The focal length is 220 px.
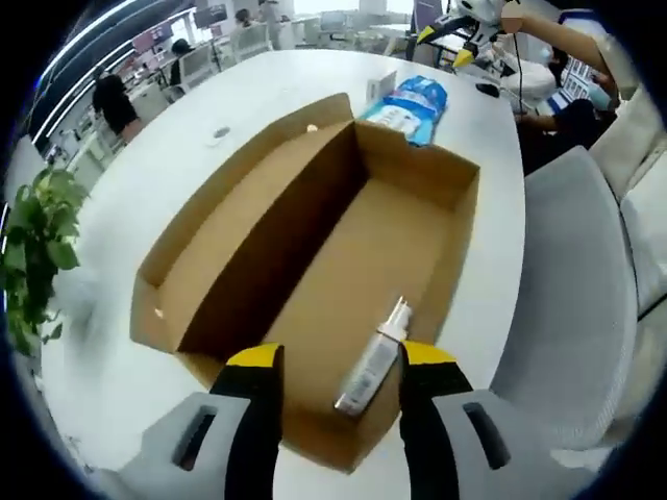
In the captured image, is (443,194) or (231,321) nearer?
(231,321)

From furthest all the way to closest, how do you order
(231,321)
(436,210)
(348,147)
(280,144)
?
(280,144), (436,210), (348,147), (231,321)

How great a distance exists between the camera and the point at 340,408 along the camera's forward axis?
0.152 metres

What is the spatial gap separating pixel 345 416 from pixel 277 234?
0.185 m

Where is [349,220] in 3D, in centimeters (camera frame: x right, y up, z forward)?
(1.0, 3.4, 26.5)

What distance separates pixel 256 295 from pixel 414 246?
0.179 meters

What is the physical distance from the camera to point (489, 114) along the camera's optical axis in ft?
1.351

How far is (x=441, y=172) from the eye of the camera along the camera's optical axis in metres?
0.222

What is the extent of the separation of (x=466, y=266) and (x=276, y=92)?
58.1cm

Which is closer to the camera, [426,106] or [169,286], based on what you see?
[169,286]

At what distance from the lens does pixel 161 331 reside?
0.432 feet

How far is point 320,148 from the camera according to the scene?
200 mm

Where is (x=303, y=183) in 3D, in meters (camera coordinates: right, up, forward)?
(-0.035, 0.060, 0.198)

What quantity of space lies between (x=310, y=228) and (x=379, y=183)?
12.1cm

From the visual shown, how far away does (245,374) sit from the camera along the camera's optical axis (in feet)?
0.248

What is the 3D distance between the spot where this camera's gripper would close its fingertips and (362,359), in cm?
7.1

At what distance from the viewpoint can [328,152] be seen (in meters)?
0.212

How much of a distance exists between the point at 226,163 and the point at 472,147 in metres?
0.428

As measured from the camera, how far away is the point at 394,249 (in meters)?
0.246

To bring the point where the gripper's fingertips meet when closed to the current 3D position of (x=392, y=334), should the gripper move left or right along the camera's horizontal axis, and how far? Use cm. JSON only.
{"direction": "right", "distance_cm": 4.7}

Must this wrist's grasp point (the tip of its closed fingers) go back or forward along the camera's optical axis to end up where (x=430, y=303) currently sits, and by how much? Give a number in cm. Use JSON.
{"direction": "forward", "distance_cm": 4.9}

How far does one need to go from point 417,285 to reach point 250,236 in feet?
0.567

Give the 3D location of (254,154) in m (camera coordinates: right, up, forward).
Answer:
(-0.133, 0.143, 0.297)

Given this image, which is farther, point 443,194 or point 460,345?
point 443,194

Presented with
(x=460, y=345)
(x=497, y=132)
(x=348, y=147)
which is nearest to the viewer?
(x=460, y=345)

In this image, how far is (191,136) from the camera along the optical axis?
393 mm

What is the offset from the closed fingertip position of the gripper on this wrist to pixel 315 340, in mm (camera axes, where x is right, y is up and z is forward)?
(-24, -41, 81)
